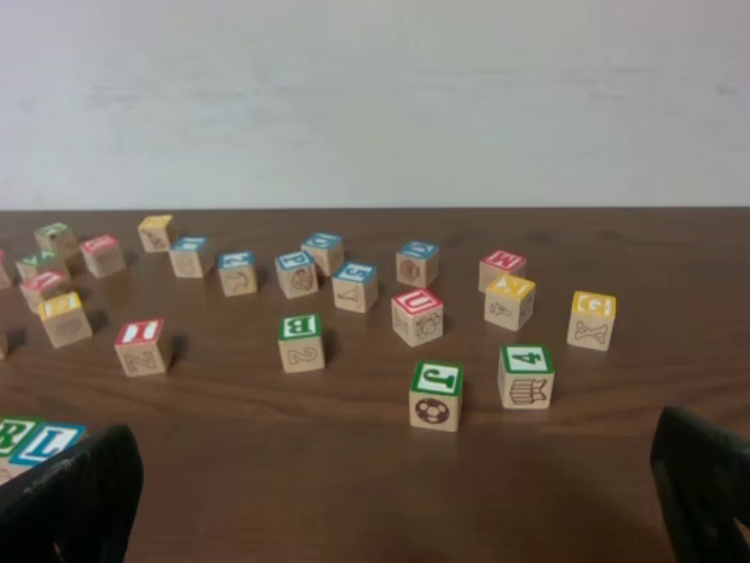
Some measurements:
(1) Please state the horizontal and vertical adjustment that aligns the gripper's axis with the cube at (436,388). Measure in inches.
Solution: 1.2 to the right, then 4.6 down
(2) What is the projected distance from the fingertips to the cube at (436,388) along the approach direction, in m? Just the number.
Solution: 0.182
